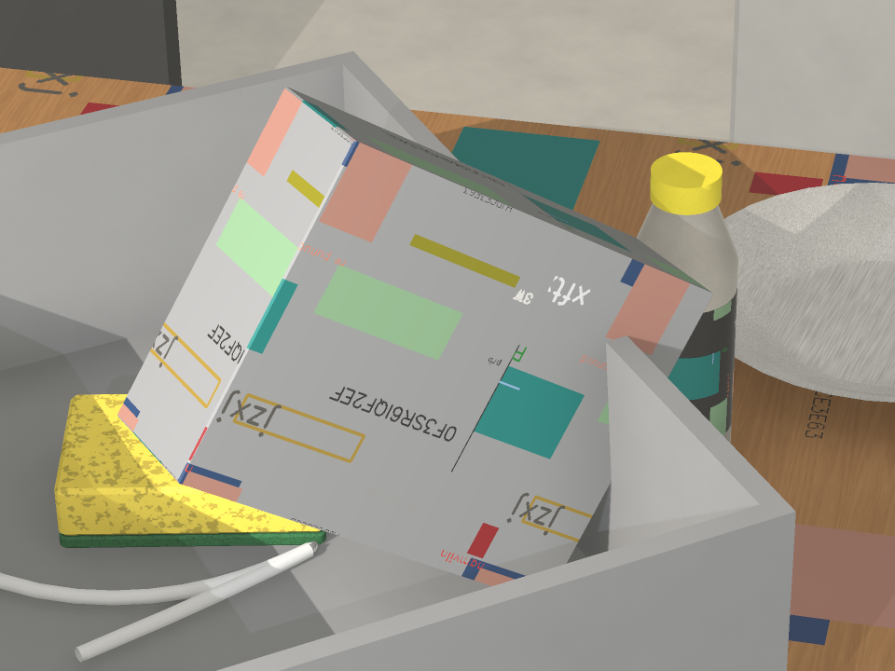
How much farther from the viewer is pixel (98, 103) than the box at (403, 349)? I need it in m. Number only.
Answer:
0.46
Need depth of pixel (224, 539) from the camera. I need it in m. Number only.
Answer:
1.29
how far away is pixel (208, 536) from the camera in this shot
I need it in m. Number only.
Answer:
1.29
Judging by depth only, is pixel (871, 63) nearer to the viewer than pixel (169, 577)?
Answer:
nope
Compute the norm of the vector from pixel (169, 577) to the box at (403, 349). I need it in m. Number only.
Answer:
0.18
Find the depth of pixel (153, 382). I need it in m. Number only.
Answer:
1.18
Distance of pixel (442, 149) from the lens? I need it in m. Number only.
Answer:
1.34
